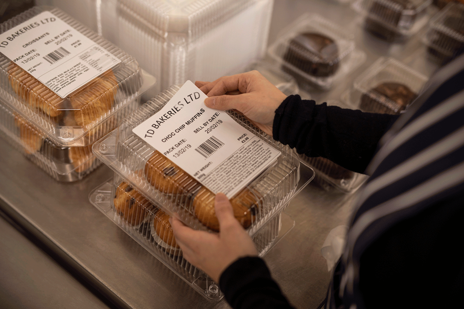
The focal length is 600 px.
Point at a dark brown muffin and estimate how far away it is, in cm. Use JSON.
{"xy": [387, 98], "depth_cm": 87.8}
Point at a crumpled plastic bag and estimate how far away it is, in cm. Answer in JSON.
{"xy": [334, 245], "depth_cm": 73.0}
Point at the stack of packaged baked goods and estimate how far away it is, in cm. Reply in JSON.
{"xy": [192, 175], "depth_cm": 62.0}
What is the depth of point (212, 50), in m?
0.82
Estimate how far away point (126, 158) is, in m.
0.66
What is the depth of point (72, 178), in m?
0.77
